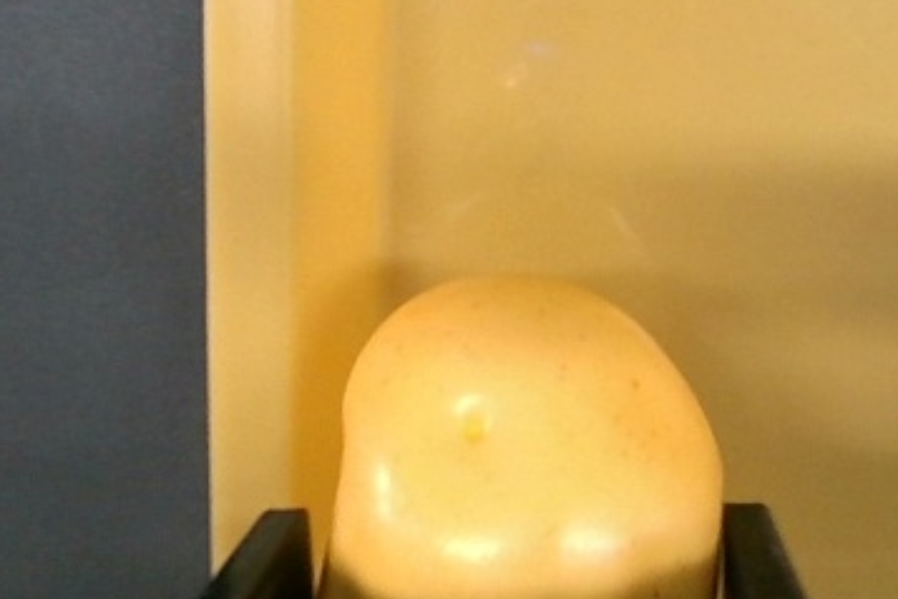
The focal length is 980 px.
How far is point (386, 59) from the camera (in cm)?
17.8
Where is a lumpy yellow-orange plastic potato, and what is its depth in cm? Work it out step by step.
Position in the image: (514, 517)
Edges: (332, 528), (717, 576)
Apparent size = √((717 − 332)² + (576 − 528)²) = 388 px
True size ≈ 5.6 cm
Distance = focal length × true size / apparent size = 980 × 5.6 / 388 = 14.1 cm
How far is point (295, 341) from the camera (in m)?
0.167
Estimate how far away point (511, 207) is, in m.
0.187
